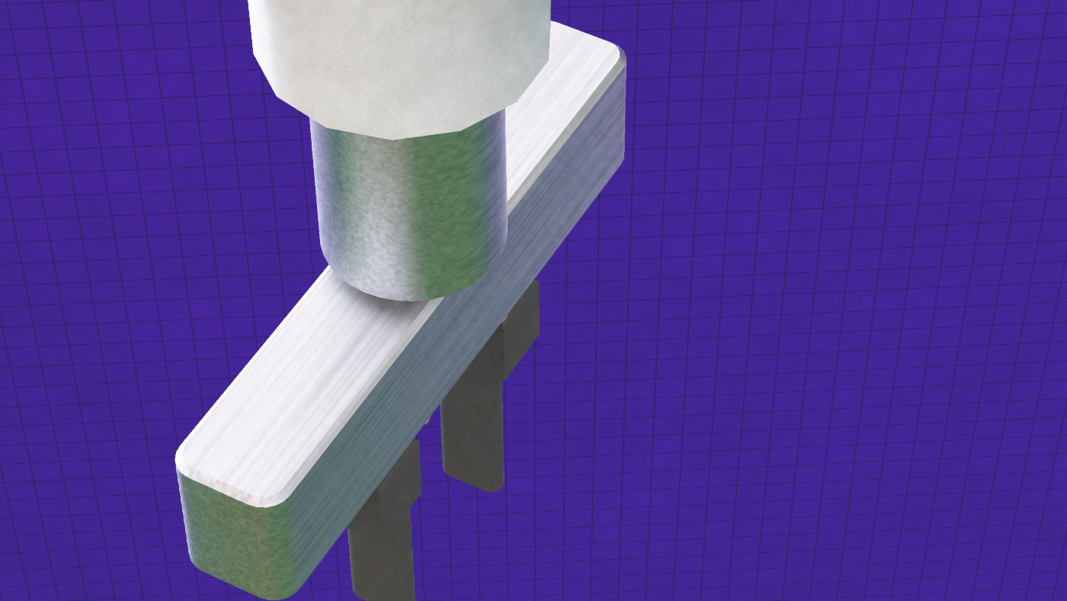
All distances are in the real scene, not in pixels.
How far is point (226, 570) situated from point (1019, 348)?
0.50 meters

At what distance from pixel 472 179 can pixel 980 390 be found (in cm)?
49.7

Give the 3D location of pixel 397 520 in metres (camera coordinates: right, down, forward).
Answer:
(-0.030, 0.049, 0.668)

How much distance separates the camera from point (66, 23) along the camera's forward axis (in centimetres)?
91.6

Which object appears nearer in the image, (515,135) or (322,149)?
(322,149)

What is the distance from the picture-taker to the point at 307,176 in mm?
972

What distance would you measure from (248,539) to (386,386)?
1.74 inches

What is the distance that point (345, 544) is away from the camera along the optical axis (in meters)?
1.12

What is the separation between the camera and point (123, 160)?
96.2 cm

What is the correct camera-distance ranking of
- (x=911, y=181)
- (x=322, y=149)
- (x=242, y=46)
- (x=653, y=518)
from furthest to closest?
(x=653, y=518)
(x=911, y=181)
(x=242, y=46)
(x=322, y=149)

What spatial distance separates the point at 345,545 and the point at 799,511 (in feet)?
0.55

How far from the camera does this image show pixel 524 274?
675 mm

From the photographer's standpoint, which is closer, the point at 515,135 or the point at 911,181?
the point at 515,135

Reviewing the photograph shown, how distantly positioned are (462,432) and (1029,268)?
1.187 ft

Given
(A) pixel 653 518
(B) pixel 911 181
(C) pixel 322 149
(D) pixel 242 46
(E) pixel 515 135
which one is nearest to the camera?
(C) pixel 322 149

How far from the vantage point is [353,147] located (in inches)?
23.65

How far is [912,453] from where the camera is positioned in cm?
110.0

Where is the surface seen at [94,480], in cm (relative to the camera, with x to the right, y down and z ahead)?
(-15.7, 6.5, 108.5)

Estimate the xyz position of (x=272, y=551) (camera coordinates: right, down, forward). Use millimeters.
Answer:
(-53, 50, 610)

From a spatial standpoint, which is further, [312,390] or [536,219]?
[536,219]

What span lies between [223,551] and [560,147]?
12.0cm

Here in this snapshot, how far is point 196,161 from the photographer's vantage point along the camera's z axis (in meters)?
0.96

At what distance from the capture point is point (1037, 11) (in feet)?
3.07
